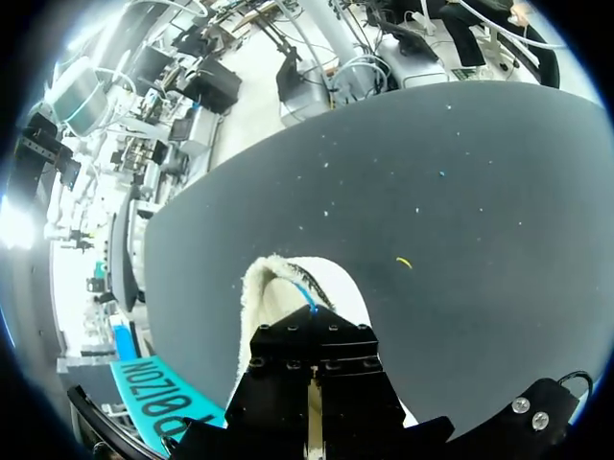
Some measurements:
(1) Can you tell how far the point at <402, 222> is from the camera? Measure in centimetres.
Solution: 13cm
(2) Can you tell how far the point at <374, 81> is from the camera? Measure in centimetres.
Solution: 71cm
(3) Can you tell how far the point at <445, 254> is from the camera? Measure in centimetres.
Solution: 12cm
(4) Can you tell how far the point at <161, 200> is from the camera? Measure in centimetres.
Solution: 206cm
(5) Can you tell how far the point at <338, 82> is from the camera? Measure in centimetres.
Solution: 67cm
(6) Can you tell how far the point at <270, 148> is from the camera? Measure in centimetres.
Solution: 21cm
